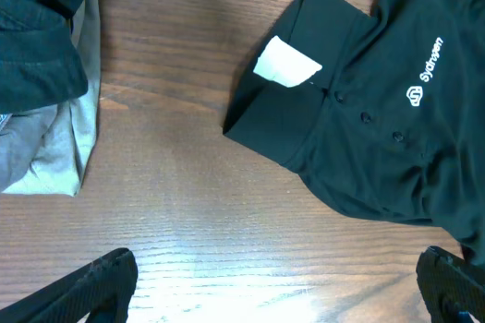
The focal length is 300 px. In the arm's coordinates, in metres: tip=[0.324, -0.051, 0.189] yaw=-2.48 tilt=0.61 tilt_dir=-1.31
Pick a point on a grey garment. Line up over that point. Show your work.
Grey garment: at (8, 151)
Spot straight below the gripper: (221, 212)
Offset right in the picture ≈ -0.148 m
Offset up in the picture ≈ 0.046 m
Picture right, in the arm's axes = (cos(yaw), sin(yaw)) = (cos(-2.48), sin(-2.48)) = (-0.789, -0.614)
Picture up, in the arm's axes = (-sin(yaw), cos(yaw)) = (0.614, -0.789)
Move = offset right × picture right + offset up × picture up = -0.148 × (-0.789, -0.614) + 0.046 × (0.614, -0.789) = (0.145, 0.055) m
New position = tip + move = (0.324, -0.051) + (0.145, 0.055) = (0.469, 0.004) m
Distance to move = √(0.145² + 0.055²) = 0.155 m
Lined up already (within 0.02 m)? 0.155 ≥ 0.02, so no
